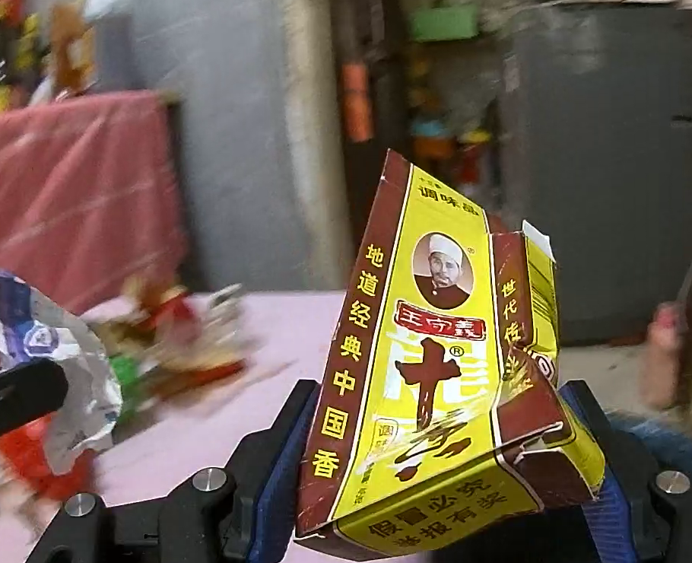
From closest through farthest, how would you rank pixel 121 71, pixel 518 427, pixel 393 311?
pixel 518 427 < pixel 393 311 < pixel 121 71

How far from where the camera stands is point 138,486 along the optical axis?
0.240 m

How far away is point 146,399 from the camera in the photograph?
332 millimetres

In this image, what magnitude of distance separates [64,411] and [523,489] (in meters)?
0.152

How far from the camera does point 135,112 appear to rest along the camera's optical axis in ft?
2.034

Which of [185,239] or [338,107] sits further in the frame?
[185,239]

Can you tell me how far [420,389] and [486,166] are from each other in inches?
61.15

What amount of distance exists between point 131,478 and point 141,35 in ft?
2.497

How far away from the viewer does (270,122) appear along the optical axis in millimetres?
710

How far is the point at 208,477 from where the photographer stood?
77 mm

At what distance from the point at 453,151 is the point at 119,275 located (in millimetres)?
1214

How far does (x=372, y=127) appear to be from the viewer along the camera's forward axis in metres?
1.440

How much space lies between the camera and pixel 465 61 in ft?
5.325

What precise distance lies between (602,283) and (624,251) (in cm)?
9.7

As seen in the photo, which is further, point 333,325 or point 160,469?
point 333,325

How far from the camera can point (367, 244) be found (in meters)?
0.132

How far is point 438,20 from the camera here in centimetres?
152.3

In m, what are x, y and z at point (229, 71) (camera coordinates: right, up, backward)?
(-0.202, 0.335, -0.694)

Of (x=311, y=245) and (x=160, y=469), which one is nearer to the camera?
(x=160, y=469)

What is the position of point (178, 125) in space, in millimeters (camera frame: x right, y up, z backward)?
(-303, 264, -754)

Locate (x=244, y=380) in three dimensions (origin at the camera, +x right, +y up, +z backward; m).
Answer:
(-0.078, -0.074, -0.343)

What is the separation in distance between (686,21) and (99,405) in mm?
1187

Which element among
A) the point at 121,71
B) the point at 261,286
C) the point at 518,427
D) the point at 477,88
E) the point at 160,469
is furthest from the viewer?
the point at 477,88
